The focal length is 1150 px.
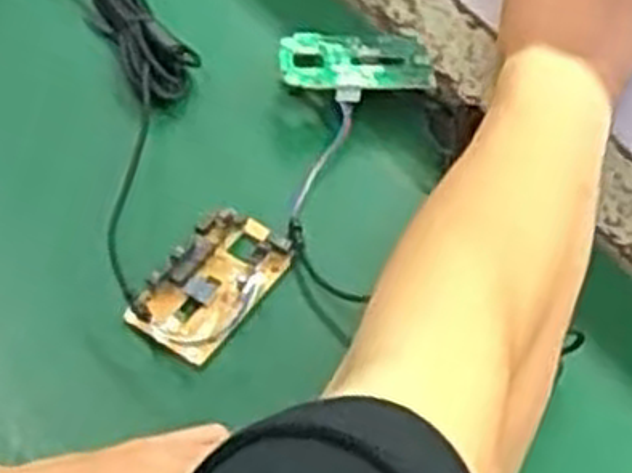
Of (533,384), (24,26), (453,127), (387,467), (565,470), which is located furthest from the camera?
(24,26)

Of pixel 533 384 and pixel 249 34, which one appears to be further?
pixel 249 34

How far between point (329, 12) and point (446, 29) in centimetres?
6.5

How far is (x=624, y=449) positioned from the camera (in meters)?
0.50

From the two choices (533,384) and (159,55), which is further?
(159,55)

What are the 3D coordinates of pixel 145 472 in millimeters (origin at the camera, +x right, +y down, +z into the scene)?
(-64, 88, 430)

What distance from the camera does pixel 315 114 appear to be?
61.2 centimetres

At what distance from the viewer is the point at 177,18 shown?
646mm

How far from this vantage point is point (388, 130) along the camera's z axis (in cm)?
58.5

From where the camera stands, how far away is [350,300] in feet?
1.73

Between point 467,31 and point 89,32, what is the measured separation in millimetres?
209

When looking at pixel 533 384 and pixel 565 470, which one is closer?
pixel 533 384

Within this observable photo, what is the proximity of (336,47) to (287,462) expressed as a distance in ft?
1.14

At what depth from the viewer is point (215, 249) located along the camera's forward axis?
0.55 metres

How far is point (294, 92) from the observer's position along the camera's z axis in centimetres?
61.7

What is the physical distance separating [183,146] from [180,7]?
3.95 inches

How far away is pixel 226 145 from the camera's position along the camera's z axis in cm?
59.6

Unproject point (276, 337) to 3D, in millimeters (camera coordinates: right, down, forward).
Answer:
(-18, 46, 524)

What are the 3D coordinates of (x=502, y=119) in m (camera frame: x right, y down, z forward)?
(0.079, -0.050, 0.490)

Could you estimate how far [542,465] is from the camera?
49.8cm

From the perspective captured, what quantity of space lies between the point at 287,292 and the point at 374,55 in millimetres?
147

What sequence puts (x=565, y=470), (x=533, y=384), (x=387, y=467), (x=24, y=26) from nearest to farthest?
(x=387, y=467)
(x=533, y=384)
(x=565, y=470)
(x=24, y=26)

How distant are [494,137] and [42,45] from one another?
11.65 inches
